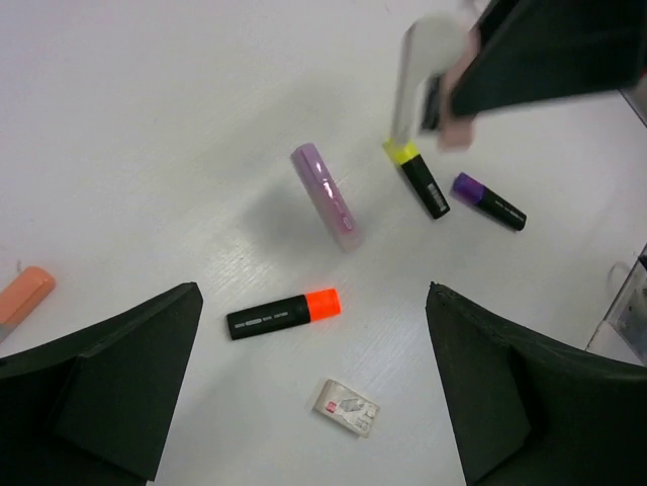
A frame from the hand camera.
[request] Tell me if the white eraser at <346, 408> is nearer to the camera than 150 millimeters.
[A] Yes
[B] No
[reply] [B] No
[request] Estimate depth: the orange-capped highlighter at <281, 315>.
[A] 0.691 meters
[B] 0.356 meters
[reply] [B] 0.356 meters
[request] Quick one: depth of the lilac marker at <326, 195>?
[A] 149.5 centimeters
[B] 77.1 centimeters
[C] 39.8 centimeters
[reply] [C] 39.8 centimeters
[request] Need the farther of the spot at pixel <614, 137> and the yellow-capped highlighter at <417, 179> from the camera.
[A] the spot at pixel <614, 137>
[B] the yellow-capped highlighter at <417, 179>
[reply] [A] the spot at pixel <614, 137>
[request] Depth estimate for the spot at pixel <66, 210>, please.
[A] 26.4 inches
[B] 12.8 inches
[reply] [B] 12.8 inches
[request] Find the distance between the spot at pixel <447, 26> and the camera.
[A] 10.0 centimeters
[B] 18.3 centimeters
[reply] [B] 18.3 centimeters
